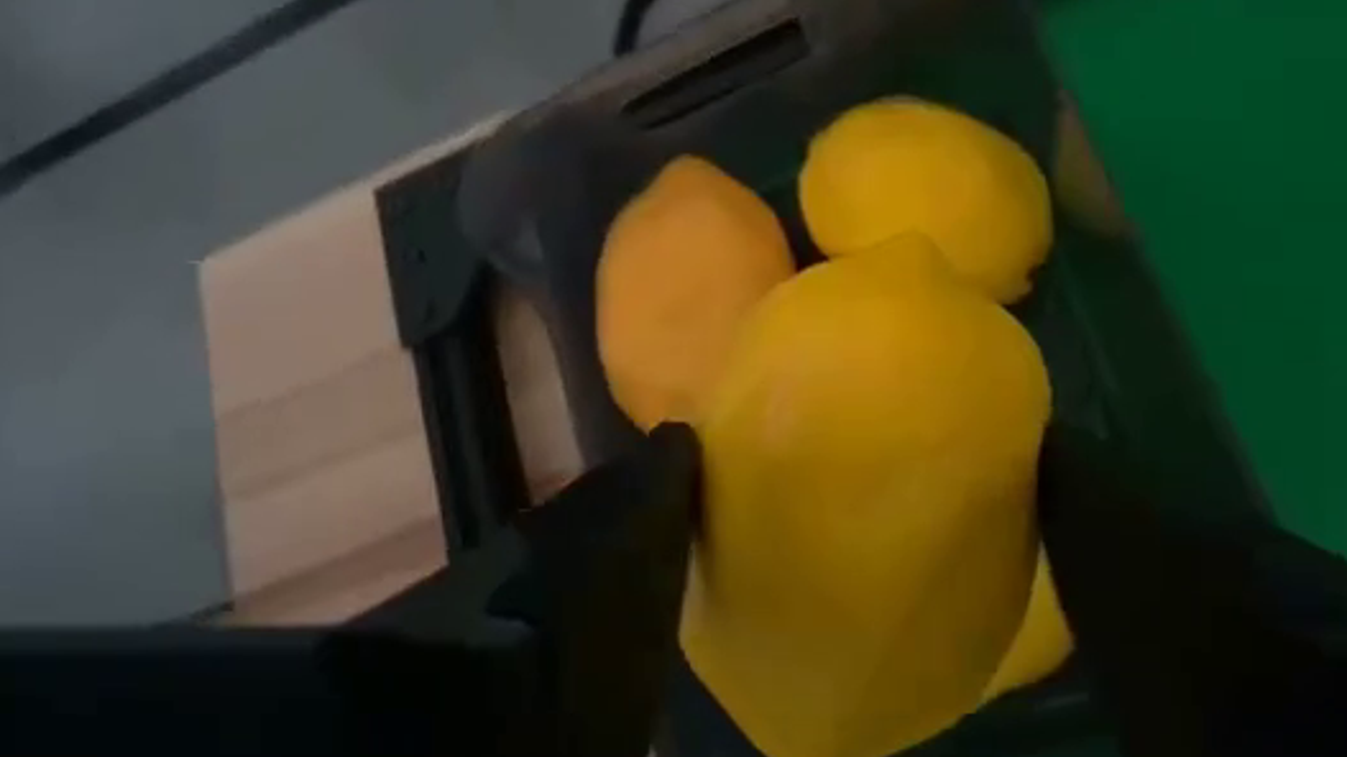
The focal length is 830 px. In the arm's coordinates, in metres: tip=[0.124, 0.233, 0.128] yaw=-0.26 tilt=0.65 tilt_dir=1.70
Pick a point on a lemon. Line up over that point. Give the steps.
Lemon: pixel (870, 497)
Spot straight below the gripper: (874, 466)
Offset right in the picture ~ 0.001 m
Offset up in the picture ~ -0.005 m
Picture right, in the arm's axes = (cos(yaw), sin(yaw)) = (cos(-0.26), sin(-0.26)) = (0.966, -0.257)
Picture up, in the arm's axes = (-sin(yaw), cos(yaw)) = (0.257, 0.966)
Move = offset right * picture right + offset up * picture up = 0.001 * (0.966, -0.257) + (-0.005) * (0.257, 0.966) = (0.000, -0.005) m
Target = tip + move = (0.124, 0.233) + (0.000, -0.005) = (0.124, 0.228) m
Distance to move = sqrt(0.000**2 + (-0.005)**2) = 0.005 m
Lined up to begin with (within 0.02 m)? 0.005 < 0.02, so yes
